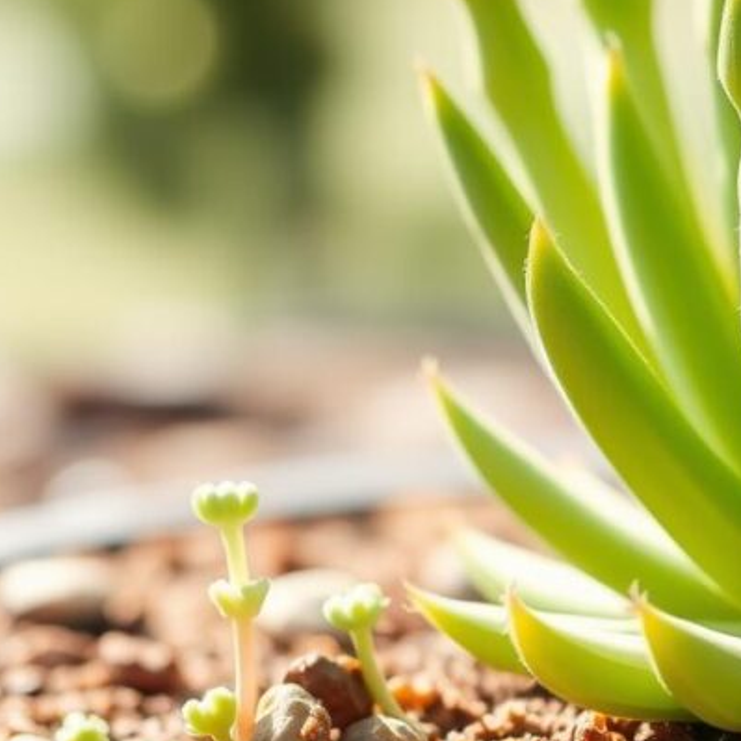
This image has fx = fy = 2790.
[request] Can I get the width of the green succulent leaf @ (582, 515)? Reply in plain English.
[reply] Side to side, the width of the green succulent leaf @ (582, 515) is about 0.9 cm.
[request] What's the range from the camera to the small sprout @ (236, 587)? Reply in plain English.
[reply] From the viewpoint of this photo, the small sprout @ (236, 587) is 30.0 cm away.
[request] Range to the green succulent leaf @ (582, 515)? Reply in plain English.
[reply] From the viewpoint of this photo, the green succulent leaf @ (582, 515) is 31.7 cm away.
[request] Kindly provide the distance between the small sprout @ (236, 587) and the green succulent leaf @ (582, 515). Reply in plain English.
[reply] Between the small sprout @ (236, 587) and the green succulent leaf @ (582, 515), the distance is 4.2 cm.
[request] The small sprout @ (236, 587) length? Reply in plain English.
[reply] The length of the small sprout @ (236, 587) is about 2.7 cm.
